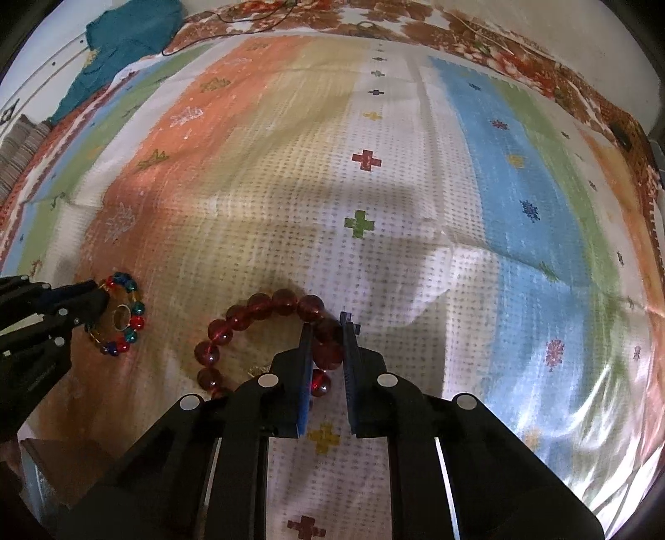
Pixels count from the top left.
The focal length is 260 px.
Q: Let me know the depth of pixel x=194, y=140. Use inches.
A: 7.1 in
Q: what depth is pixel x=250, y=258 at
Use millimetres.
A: 136 mm
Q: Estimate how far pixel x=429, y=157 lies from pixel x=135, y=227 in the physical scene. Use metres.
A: 0.227 m
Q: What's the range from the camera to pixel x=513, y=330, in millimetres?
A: 117 mm
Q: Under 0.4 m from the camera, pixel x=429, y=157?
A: yep
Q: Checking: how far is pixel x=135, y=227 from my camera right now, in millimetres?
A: 149 mm
